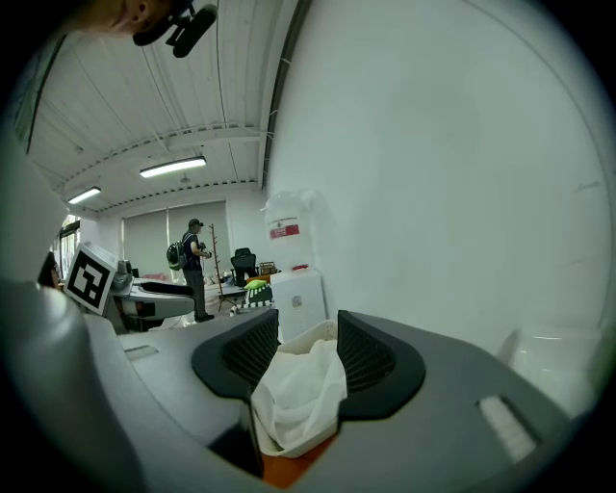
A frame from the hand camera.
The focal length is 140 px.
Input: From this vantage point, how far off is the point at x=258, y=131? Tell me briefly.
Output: In camera coordinates, the point at x=258, y=131 has a depth of 182.9 cm.
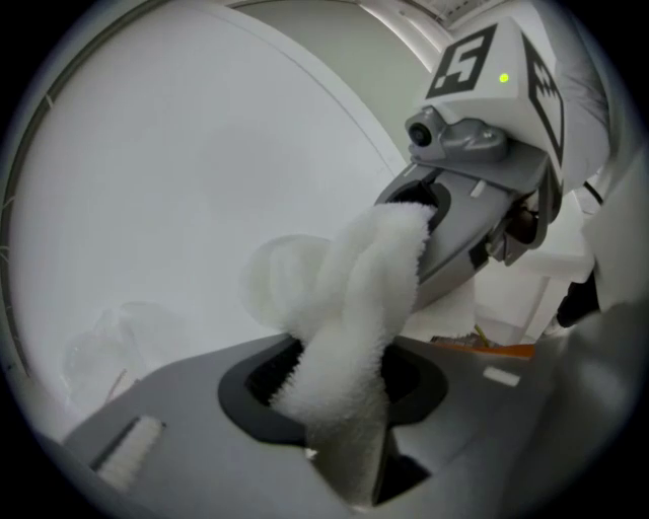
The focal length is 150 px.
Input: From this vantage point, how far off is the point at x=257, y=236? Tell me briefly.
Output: In camera coordinates, the point at x=257, y=236 has a depth of 34.1 cm.
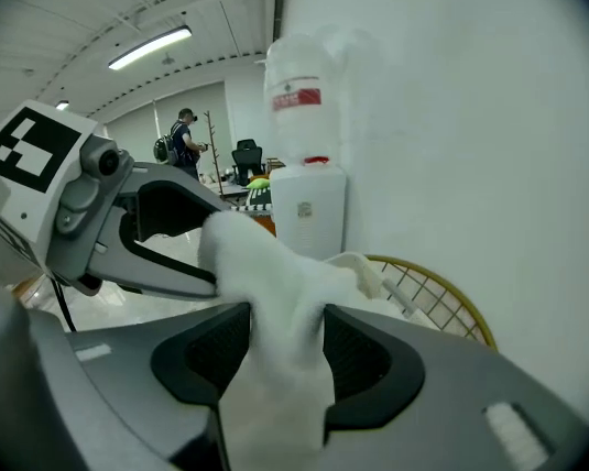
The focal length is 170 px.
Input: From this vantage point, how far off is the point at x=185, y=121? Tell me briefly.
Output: In camera coordinates, the point at x=185, y=121 has a depth of 164.6 cm.
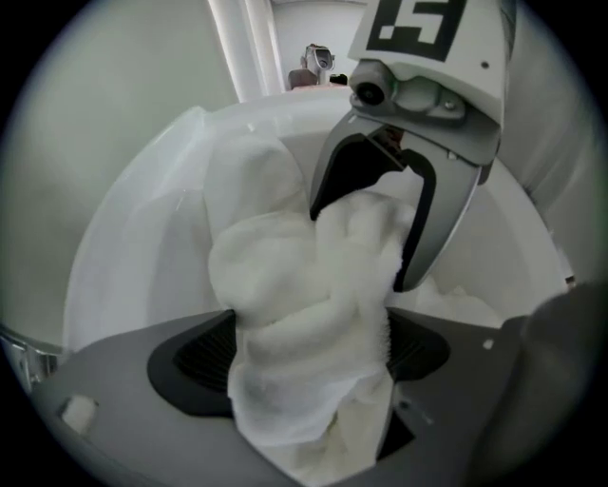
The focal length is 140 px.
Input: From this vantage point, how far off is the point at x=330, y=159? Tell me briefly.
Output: In camera coordinates, the point at x=330, y=159 has a depth of 11.4 cm.
